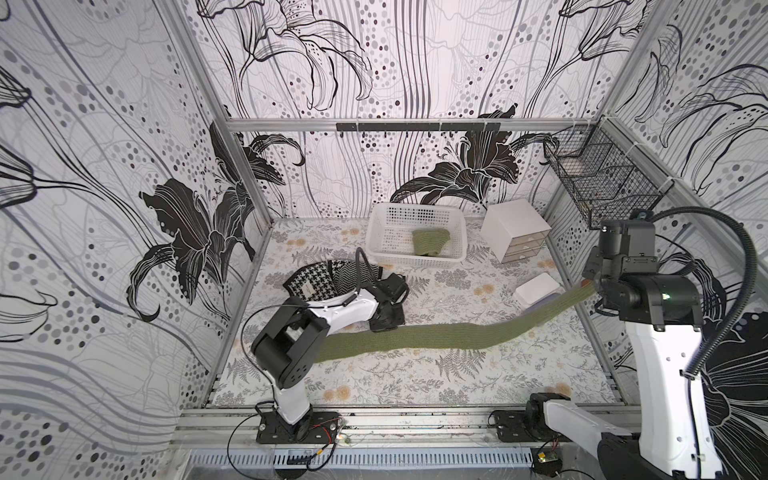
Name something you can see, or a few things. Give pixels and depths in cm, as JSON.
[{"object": "white plastic laundry basket", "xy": [398, 234], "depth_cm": 117.8}, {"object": "white mini drawer cabinet", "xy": [513, 229], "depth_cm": 101.0}]
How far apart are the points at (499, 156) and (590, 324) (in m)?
0.65
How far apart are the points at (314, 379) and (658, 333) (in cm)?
77.5
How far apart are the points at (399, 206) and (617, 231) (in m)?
0.86
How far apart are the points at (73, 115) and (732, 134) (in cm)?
123.4
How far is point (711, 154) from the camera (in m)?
0.63
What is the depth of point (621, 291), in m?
0.40
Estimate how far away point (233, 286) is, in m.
1.02
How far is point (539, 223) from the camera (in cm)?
104.2
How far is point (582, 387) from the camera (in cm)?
81.1
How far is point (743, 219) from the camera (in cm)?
56.9
